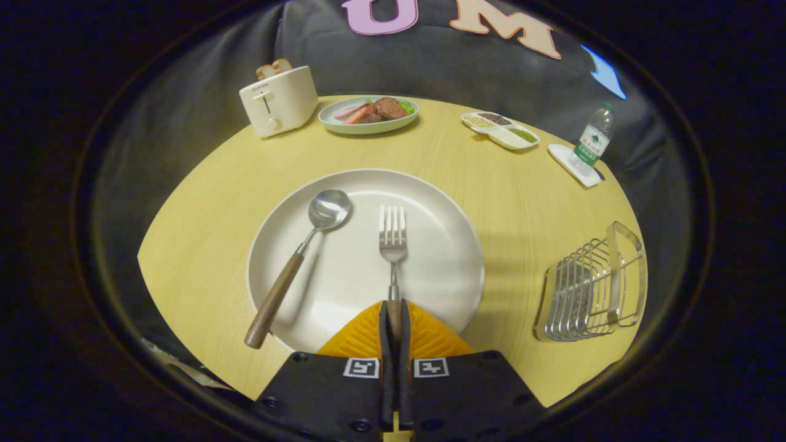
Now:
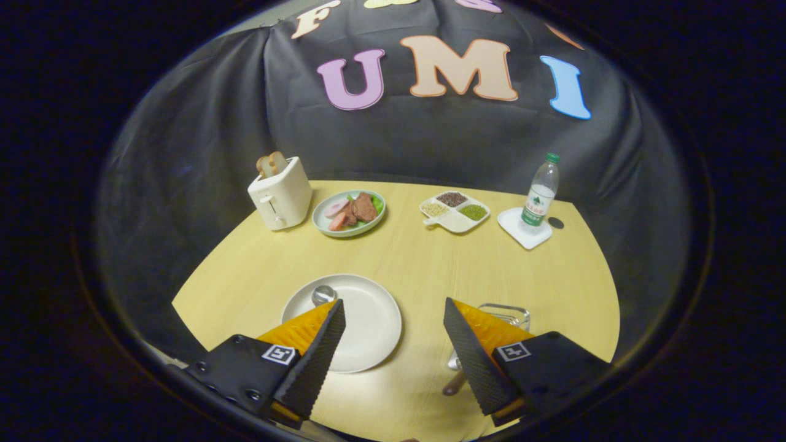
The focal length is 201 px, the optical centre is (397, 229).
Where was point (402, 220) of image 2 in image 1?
[440, 126]
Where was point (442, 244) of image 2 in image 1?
[496, 157]
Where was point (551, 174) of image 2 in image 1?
[607, 122]
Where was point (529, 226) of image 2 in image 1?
[583, 164]
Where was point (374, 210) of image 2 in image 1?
[403, 111]
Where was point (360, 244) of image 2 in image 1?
[387, 143]
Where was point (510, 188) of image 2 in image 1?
[550, 129]
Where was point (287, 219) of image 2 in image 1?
[283, 120]
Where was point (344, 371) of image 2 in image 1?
hidden
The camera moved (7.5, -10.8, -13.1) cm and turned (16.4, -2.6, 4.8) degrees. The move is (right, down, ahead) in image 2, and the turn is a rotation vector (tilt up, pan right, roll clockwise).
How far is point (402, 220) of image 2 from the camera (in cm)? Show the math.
In image 1: (440, 126)
Lens distortion: too large to triangulate
Depth by eye ≈ 53.9 cm
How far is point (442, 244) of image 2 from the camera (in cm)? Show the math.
In image 1: (496, 157)
Lens distortion: too large to triangulate
Depth by eye ≈ 45.0 cm
